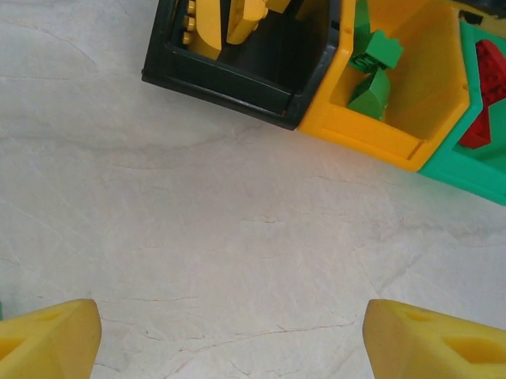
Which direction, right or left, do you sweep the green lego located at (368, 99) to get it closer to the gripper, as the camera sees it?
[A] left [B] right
A

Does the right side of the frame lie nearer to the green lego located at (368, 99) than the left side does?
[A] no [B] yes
B

